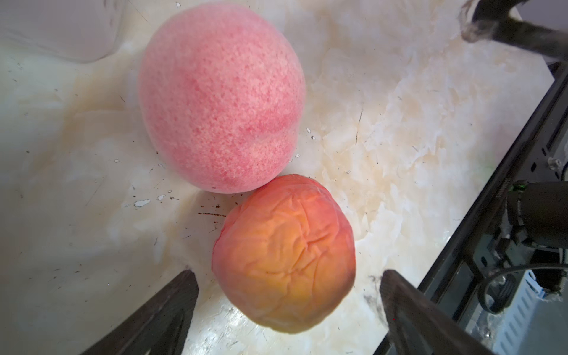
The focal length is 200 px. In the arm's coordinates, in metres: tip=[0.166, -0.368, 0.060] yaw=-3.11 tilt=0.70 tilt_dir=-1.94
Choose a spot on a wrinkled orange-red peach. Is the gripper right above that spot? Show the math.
Wrinkled orange-red peach: pixel (286, 254)
Going straight down, the gripper lands at: (286, 283)
Offset right in the image ≈ -0.005 m
Offset up in the image ≈ 0.016 m
Image right, in the arm's axes = (cos(yaw), sin(yaw)) = (cos(-3.11), sin(-3.11)) = (-1.000, -0.032)
Image up, in the arm's axes = (-sin(yaw), cos(yaw)) = (0.032, -1.000)
Move = offset right × image right + offset up × image up = -0.005 × (-1.000, -0.032) + 0.016 × (0.032, -1.000) = (0.006, -0.016) m
New position = tip + move = (0.166, -0.368) + (0.006, -0.016) = (0.172, -0.384) m
Distance to move = √(0.006² + (-0.016)²) = 0.017 m
Lined up (within 0.02 m)? 0.017 < 0.02, so yes
